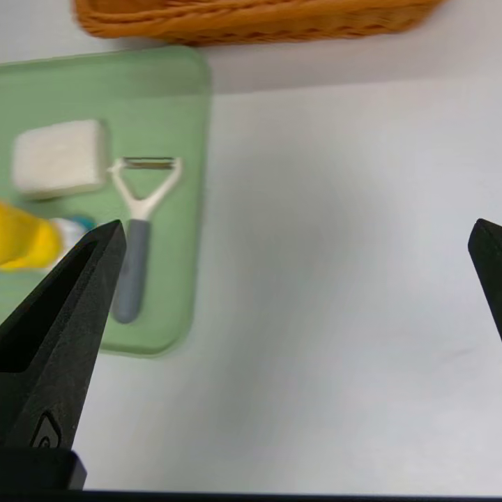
breadth of the white block at <59, 159> (centimetres): 6
